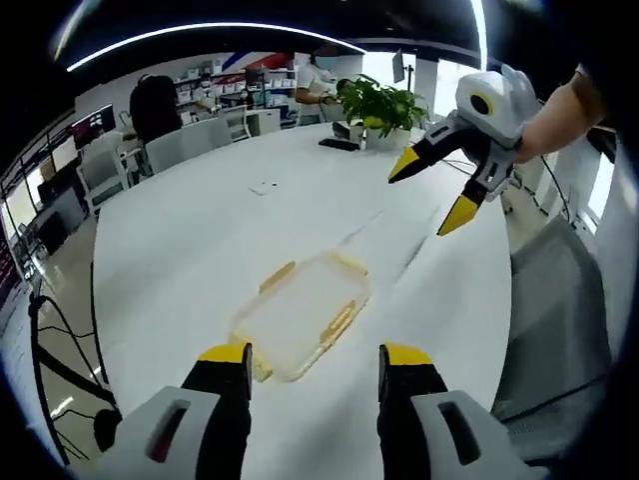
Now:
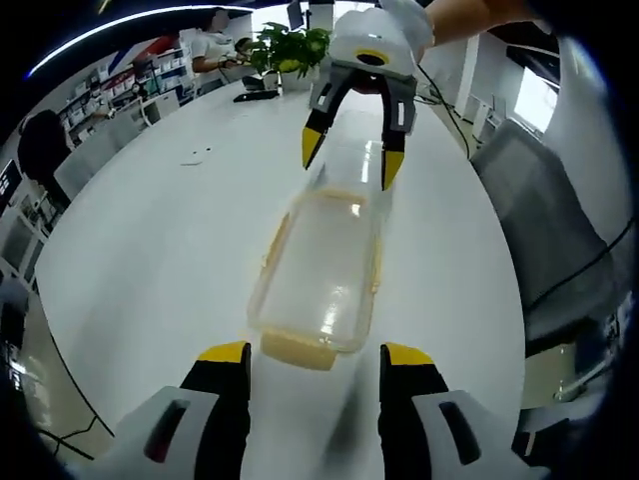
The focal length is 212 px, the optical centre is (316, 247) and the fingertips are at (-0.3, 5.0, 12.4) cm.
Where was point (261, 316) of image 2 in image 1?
[235, 331]
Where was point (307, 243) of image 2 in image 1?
[300, 290]
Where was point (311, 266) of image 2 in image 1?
[292, 308]
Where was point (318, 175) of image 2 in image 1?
[345, 238]
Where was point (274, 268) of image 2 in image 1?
[265, 298]
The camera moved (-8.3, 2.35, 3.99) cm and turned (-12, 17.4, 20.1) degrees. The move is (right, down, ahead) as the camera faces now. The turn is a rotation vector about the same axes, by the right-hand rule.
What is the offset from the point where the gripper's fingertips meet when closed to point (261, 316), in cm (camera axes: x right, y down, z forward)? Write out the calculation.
Match in image 1: (235, 331)
Lens distortion: large, but it has little effect on this depth
With the camera's turn undone = (235, 331) rotated by (12, -17.4, -20.1) degrees = (192, 328)
Shift in x = 192 - 261 = -69 px
Pixels from centre = 192 - 316 = -124 px
Depth = (focal length * move right - pixels from centre * move ahead) / shift = (212 * (-8.3) - (-124) * 3.99) / (-69) = (-1759.6 - (-494.76)) / (-69) = -1264.84 / (-69) = 18.3 cm
Right of the camera ≈ -5.1 cm
Down from the camera ≈ 6.3 cm
From the fingertips = (right, down, depth) - fingertips = (-5.1, 6.3, 18.3) - (-0.3, 5.0, 12.4) = (-4.8, 1.3, 5.9) cm
Would the fingertips close on that exact spot? no
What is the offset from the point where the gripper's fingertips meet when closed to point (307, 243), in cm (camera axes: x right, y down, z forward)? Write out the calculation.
Match in image 1: (300, 290)
Lens distortion: small
With the camera's turn undone = (300, 290) rotated by (12, -17.4, -20.1) degrees = (243, 261)
Shift in x = 243 - 307 = -64 px
Pixels from centre = 243 - 316 = -73 px
Depth = (focal length * move right - pixels from centre * move ahead) / shift = (212 * (-8.3) - (-73) * 3.99) / (-64) = (-1759.6 - (-291.27)) / (-64) = -1468.33 / (-64) = 22.9 cm
Right of the camera = (x - centre x) * depth / focal length = (307 - 316) * 22.9 / 212 = -1.0 cm
Down from the camera = (y - centre y) * depth / focal length = (243 - 247) * 22.9 / 212 = -0.4 cm
From the fingertips = (right, down, depth) - fingertips = (-1.0, -0.4, 22.9) - (-0.3, 5.0, 12.4) = (-0.7, -5.4, 10.5) cm
Would the fingertips close on that exact spot? no
